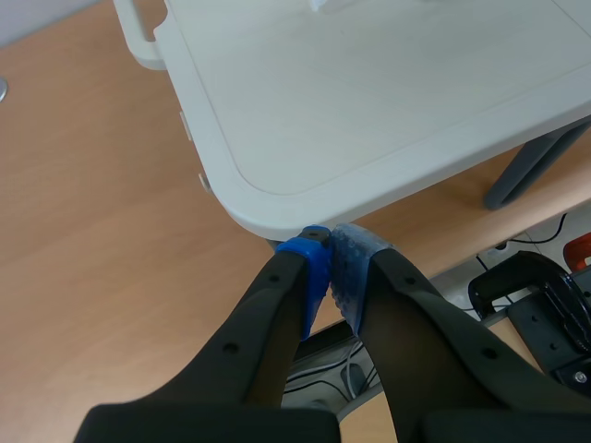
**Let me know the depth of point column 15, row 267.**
51.0 centimetres

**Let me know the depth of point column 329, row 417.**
4.6 centimetres

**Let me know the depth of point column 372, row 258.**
10.1 centimetres

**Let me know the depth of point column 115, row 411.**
4.6 centimetres

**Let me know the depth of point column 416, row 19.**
26.8 centimetres

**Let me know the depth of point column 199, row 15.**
29.8 centimetres

